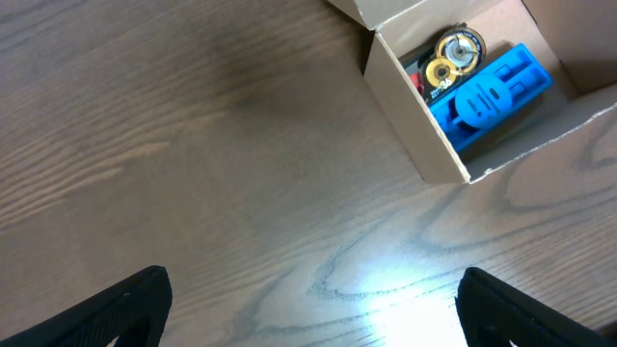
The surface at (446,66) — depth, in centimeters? 29.5cm.
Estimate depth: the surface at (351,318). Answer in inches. 12.8in.
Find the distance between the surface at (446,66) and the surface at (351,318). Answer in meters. 0.269m.
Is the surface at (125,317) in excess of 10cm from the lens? No.
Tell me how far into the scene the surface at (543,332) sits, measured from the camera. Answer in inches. 2.4in.
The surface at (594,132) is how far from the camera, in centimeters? 31.9cm.
